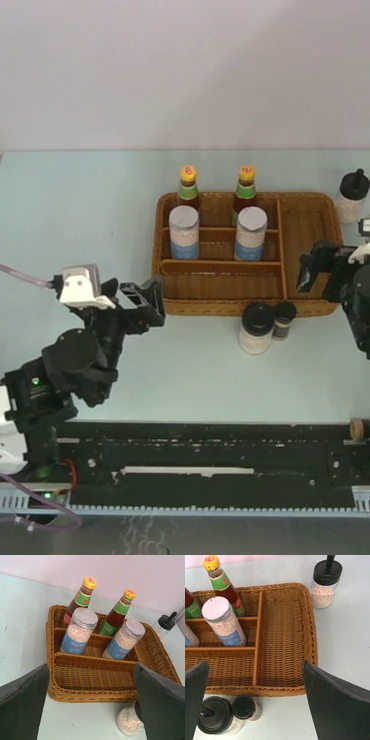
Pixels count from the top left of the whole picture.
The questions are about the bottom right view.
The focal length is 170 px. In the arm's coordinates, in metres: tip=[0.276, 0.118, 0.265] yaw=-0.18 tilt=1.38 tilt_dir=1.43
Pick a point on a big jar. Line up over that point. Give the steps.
Big jar: pixel (214, 715)
Where the gripper would land: (277, 707)
Gap right in the image ≈ -0.098 m
Gap up in the image ≈ -0.025 m
Image right, in the arm's axes = (cos(yaw), sin(yaw)) = (cos(-0.18), sin(-0.18)) = (0.984, -0.179)
Image up, in the arm's axes = (-sin(yaw), cos(yaw)) = (0.179, 0.984)
Move = gap right * image right + gap up * image up = -0.098 * (0.984, -0.179) + (-0.025) * (0.179, 0.984) = (-0.101, -0.007) m
Target = tip + move = (0.276, 0.118) + (-0.101, -0.007) = (0.175, 0.111) m
Distance to move = sqrt((-0.101)^2 + (-0.007)^2) = 0.101 m
Lined up already (within 0.02 m)? 0.101 >= 0.02, so no
